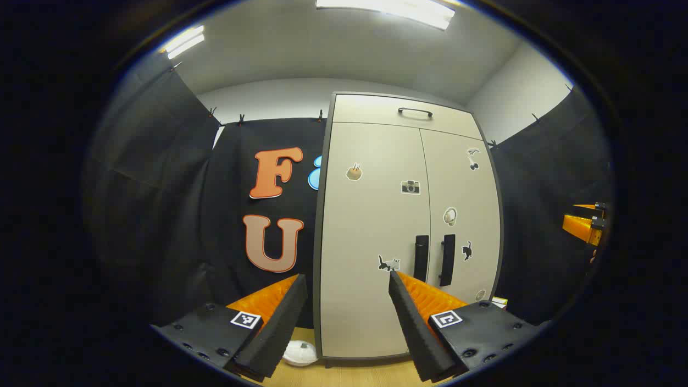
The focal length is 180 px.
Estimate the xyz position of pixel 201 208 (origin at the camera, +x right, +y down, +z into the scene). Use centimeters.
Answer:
(-73.1, 8.2, 68.0)

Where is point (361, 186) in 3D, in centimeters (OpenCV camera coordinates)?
(4.0, -1.9, 40.3)

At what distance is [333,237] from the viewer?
14.48 inches

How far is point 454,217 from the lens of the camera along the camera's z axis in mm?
375

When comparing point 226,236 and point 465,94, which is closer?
point 226,236

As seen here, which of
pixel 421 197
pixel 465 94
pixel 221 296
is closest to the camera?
pixel 421 197

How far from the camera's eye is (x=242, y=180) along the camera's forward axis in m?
0.840

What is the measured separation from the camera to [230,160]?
2.782 ft

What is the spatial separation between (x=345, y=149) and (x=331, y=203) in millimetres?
162

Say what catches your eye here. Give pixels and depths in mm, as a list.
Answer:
- tall beige shoe cabinet [379, 226]: 373 mm
- curved handle [416, 110]: 487 mm

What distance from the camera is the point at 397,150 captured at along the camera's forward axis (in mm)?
432

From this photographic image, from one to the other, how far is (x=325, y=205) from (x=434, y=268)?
31.2cm

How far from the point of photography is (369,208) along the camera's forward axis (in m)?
0.386

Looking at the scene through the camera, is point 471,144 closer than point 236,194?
Yes

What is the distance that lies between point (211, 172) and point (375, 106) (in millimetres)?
884

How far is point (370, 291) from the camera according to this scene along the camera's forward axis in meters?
0.331

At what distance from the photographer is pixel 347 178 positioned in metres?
0.409

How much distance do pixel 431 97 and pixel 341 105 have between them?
240.4 cm
